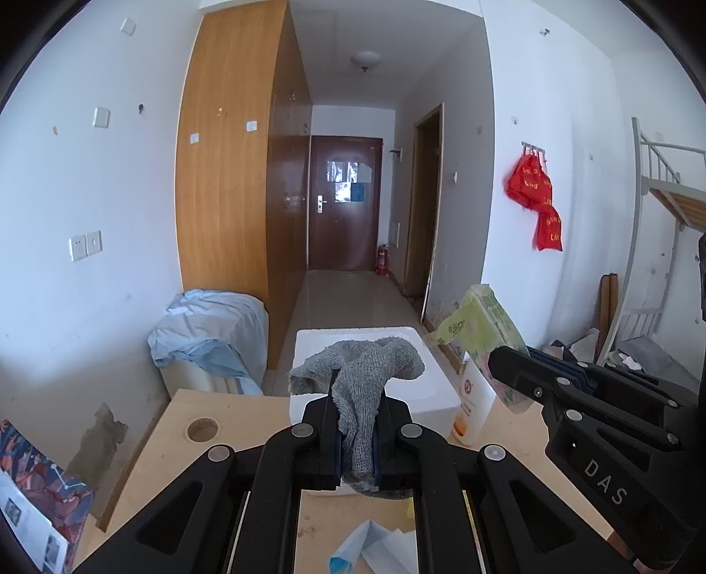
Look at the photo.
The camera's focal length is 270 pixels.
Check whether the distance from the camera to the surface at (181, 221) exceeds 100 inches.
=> no
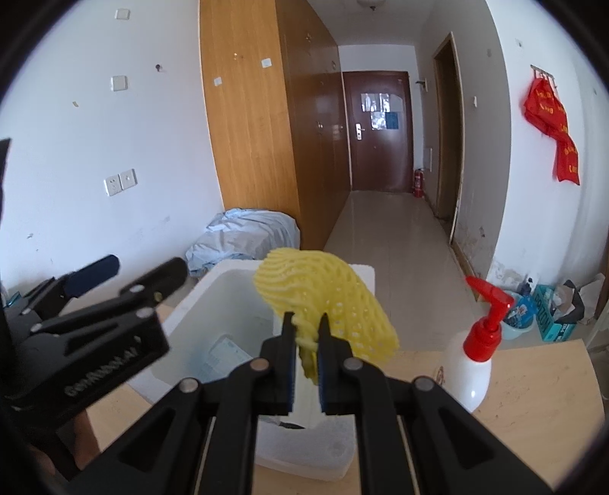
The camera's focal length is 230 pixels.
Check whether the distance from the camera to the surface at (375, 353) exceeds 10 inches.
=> no
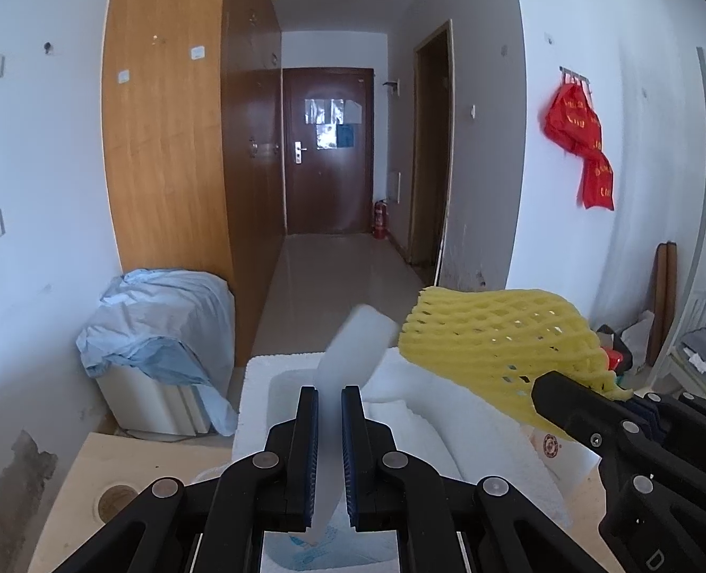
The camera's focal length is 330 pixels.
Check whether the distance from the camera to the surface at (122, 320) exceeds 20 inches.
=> yes
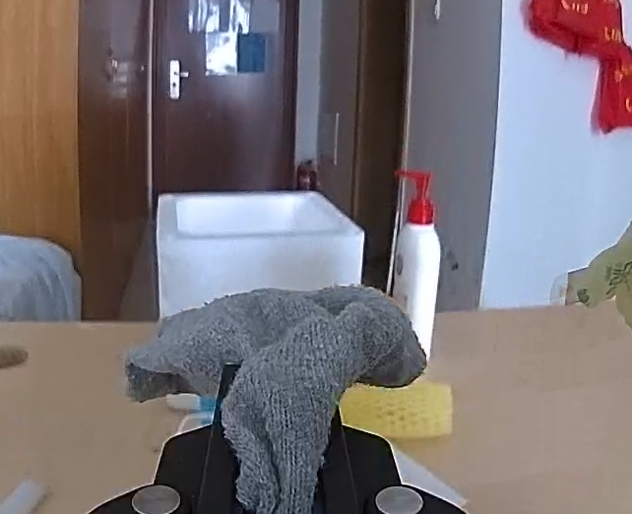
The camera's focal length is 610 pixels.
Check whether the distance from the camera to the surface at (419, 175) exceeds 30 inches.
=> no
